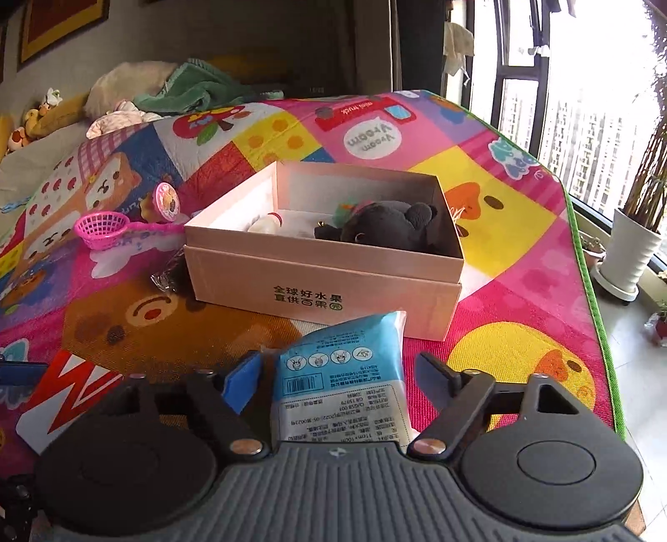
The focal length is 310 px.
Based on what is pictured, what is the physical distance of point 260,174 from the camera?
0.318 m

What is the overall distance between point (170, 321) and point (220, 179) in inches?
10.48

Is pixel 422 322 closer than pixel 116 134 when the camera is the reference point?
Yes

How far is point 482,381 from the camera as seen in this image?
0.283ft

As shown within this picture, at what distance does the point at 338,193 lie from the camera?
14.13 inches

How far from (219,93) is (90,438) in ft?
3.354

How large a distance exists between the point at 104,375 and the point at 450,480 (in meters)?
0.205

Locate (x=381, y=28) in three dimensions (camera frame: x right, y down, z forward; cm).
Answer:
(10.7, -61.2, 56.1)

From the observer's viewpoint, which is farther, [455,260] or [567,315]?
[567,315]

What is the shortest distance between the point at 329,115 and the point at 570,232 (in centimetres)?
38.5

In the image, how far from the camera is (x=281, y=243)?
194mm

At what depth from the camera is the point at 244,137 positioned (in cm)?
41.4

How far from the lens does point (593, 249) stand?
133.3 centimetres

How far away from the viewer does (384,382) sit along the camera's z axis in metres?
0.129

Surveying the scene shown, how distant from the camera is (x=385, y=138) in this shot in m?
0.416

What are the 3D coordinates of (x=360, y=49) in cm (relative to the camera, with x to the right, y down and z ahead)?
(5.9, -58.5, 62.5)

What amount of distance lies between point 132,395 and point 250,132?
432 mm

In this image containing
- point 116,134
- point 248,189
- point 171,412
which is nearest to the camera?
point 171,412

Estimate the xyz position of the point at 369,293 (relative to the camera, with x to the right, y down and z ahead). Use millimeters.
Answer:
(21, 8, 201)

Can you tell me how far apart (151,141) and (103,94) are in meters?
0.741

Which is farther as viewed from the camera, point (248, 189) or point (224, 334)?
point (248, 189)

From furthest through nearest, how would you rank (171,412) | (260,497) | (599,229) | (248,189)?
(599,229), (248,189), (171,412), (260,497)

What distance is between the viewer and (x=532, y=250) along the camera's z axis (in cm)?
32.0
